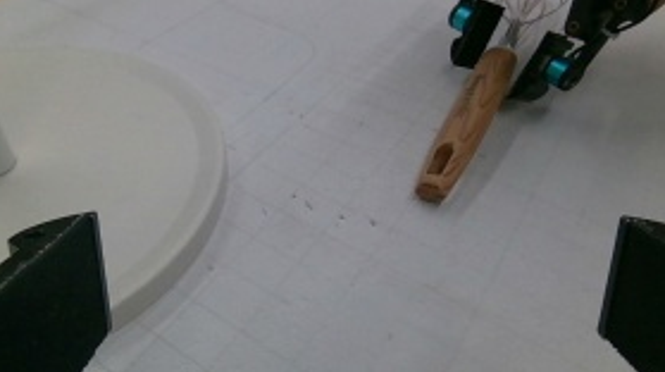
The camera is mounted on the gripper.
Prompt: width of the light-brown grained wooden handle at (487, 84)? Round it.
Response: 0.02m

